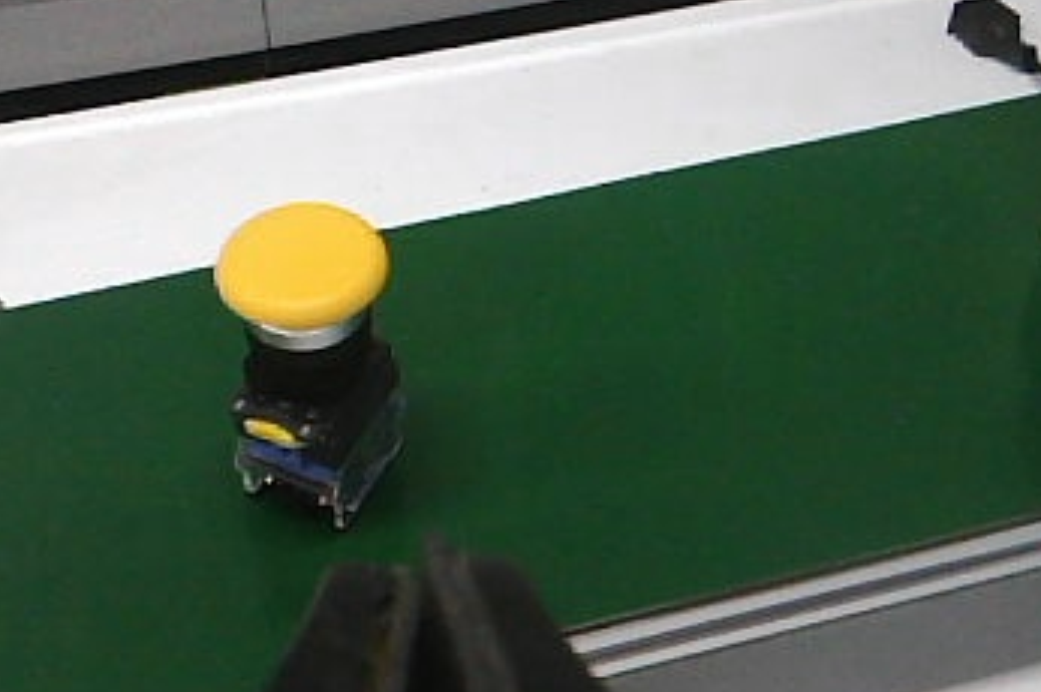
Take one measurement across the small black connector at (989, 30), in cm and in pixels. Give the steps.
True span ≈ 4.3 cm
Opposite edges: (959, 0), (1034, 74)
Span in pixels = √((1034 - 959)² + (74 - 0)²) = 105 px
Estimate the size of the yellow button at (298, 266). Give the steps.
True span ≈ 3.7 cm
Opposite edges: (218, 266), (386, 266)
Span in pixels = 386 - 218 = 168 px
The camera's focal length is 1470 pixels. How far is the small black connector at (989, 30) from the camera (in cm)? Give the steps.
Distance = focal length · true span / span in pixels = 1470 · 4.3 / 105 = 60.2 cm
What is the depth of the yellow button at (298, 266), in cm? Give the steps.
Distance = focal length · true span / span in pixels = 1470 · 3.7 / 168 = 32.4 cm
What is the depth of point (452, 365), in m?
0.403
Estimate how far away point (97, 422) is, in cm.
39.4
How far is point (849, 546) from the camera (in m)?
0.353
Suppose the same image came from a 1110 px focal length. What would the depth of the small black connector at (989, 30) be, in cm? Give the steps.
Distance = focal length · true span / span in pixels = 1110 · 4.3 / 105 = 45.5 cm
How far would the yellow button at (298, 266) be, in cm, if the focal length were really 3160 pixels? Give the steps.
Distance = focal length · true span / span in pixels = 3160 · 3.7 / 168 = 69.6 cm
